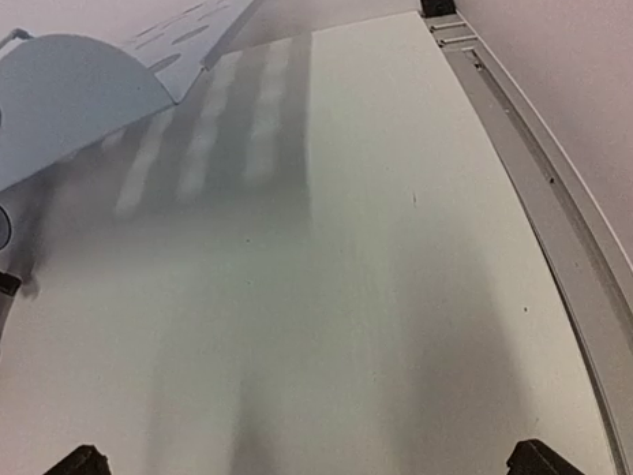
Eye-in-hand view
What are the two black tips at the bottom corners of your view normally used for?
Gripping objects
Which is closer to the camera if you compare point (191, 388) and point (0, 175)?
Point (0, 175), by the look of it.
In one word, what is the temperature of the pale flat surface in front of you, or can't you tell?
Unknown
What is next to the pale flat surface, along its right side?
A long grey rail
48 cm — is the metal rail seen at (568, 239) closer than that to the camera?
yes
